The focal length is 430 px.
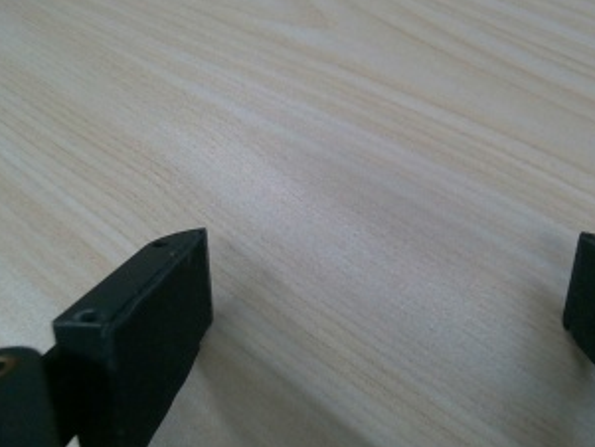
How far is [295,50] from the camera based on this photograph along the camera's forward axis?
0.475 feet

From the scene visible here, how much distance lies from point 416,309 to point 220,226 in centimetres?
5.4

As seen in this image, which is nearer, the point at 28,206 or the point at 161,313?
the point at 161,313

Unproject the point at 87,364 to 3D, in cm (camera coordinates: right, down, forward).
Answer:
(-2.7, 1.9, 6.0)

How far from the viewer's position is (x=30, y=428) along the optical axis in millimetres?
49

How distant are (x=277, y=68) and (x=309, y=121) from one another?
2.5 centimetres

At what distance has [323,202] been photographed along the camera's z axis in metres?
0.116

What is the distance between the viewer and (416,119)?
0.416 ft

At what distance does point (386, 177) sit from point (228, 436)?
0.244 ft

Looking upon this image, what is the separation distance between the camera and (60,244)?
0.118m

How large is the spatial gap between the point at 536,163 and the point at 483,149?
0.051 feet

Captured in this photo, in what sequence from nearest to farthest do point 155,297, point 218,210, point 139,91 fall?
1. point 155,297
2. point 218,210
3. point 139,91

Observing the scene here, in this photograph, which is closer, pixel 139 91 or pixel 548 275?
pixel 548 275

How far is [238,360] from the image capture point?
99mm

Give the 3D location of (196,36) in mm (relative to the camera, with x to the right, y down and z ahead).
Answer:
(-34, -64, 152)

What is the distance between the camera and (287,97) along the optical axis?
0.443 feet

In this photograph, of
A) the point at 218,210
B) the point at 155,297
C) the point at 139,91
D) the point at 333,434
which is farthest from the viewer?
the point at 139,91

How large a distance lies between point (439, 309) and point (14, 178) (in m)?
0.121

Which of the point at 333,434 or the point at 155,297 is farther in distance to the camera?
the point at 333,434

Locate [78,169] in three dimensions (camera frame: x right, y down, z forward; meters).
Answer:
(-0.062, -0.016, 0.129)

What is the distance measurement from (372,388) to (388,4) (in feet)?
0.430

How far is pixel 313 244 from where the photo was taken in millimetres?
111

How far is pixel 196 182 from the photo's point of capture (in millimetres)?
123
